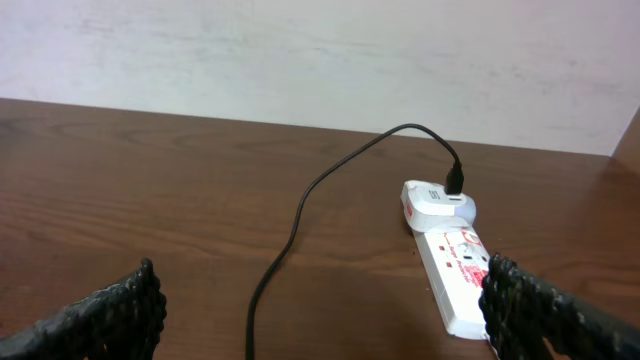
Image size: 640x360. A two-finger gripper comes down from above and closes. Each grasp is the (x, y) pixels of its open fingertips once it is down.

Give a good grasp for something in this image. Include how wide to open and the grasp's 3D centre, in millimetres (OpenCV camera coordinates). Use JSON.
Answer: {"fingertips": [[402, 179], [481, 188]], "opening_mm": 86, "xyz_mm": [135, 6, 349]}

